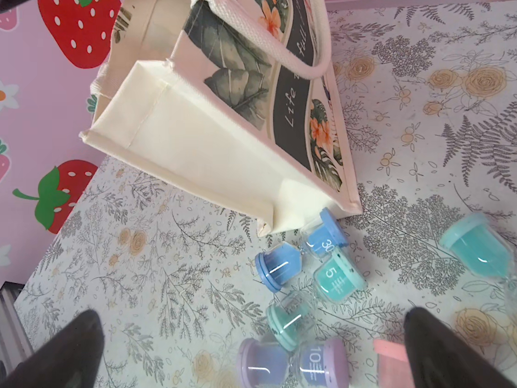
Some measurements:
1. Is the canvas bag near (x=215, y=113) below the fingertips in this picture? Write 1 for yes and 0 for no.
0.
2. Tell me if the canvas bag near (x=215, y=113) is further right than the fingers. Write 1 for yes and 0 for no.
0
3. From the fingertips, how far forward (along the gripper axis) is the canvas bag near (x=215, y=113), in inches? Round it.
The gripper's remaining advance to be level with the canvas bag near (x=215, y=113) is 5 inches.
